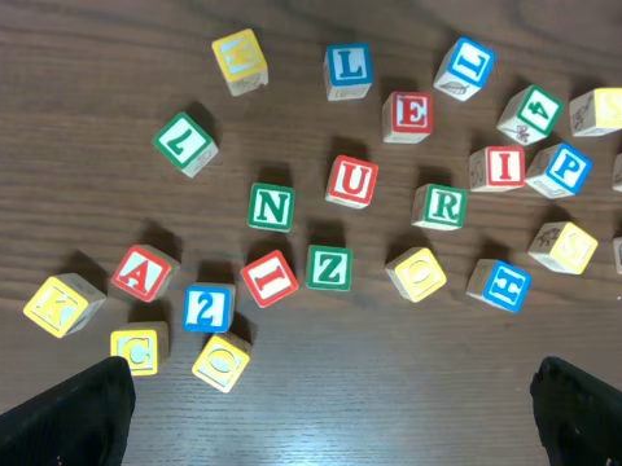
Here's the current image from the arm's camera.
The wooden cube @ <414, 269> is positioned to the gripper's right.
Depth aside, aligning with the wooden block @ <463, 73> needs a move of 4 inches right and 2 inches up.
To grasp the red-edged cube @ <267, 273>, the jaws have to slide left.
The red-edged cube @ <267, 273> sits 11 inches from the camera.
In the gripper's forward direction, the gap from the tips to the wooden cube @ <414, 269> measures 7 inches.
